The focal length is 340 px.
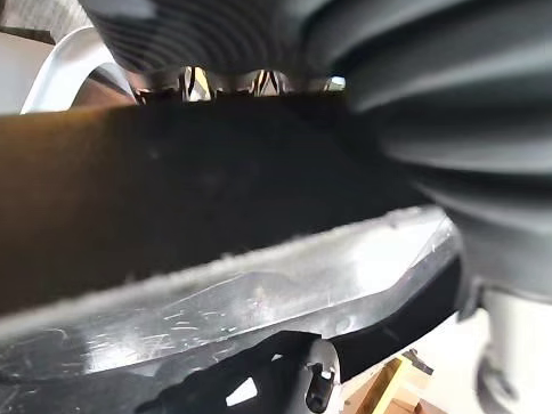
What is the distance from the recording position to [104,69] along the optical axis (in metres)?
0.360

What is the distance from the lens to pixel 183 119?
8.7 centimetres

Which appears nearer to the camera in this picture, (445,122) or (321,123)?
(445,122)

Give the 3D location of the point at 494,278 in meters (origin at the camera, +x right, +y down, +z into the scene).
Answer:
(0.053, 0.018, 0.084)

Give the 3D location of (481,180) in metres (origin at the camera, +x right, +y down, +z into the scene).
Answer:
(0.038, -0.005, 0.065)

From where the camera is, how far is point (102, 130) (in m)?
0.079

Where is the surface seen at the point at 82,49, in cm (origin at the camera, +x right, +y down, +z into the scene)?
(-18.0, -14.6, 32.5)

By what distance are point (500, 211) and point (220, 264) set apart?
0.178 ft

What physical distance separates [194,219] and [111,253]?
1.8cm

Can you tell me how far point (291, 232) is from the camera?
75 millimetres

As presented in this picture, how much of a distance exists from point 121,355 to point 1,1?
864 mm

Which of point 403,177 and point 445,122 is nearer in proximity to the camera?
point 445,122

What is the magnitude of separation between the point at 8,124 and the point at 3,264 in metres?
0.033

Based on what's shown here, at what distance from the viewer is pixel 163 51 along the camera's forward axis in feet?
0.267

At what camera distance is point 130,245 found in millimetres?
68

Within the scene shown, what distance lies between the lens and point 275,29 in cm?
7.3

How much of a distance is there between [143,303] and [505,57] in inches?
2.90

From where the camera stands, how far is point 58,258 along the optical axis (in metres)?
0.063

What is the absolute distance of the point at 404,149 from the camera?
2.67 inches

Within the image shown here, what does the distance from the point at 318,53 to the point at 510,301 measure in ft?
0.252

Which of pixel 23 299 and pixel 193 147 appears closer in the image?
pixel 23 299
